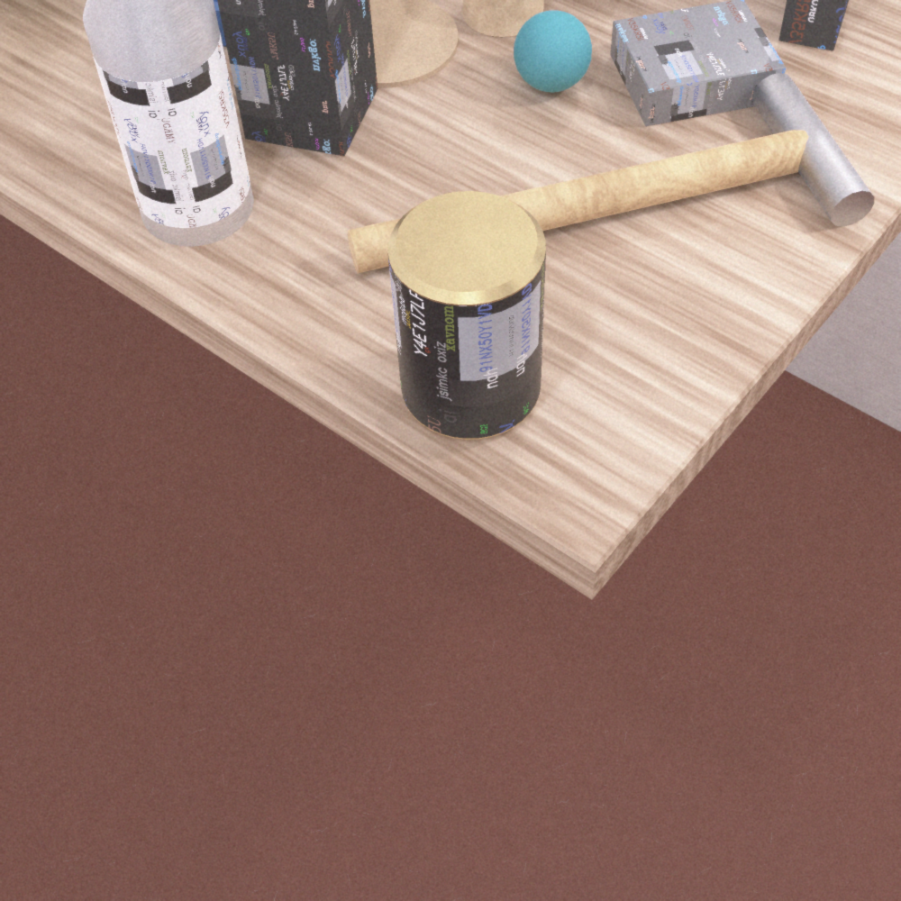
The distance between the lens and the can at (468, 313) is 601 millimetres.
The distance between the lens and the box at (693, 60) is 816 millimetres.
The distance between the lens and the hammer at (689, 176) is 764 millimetres.
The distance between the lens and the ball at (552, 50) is 807 millimetres.
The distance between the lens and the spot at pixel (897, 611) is 1600 millimetres.
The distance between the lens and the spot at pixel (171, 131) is 705 millimetres.
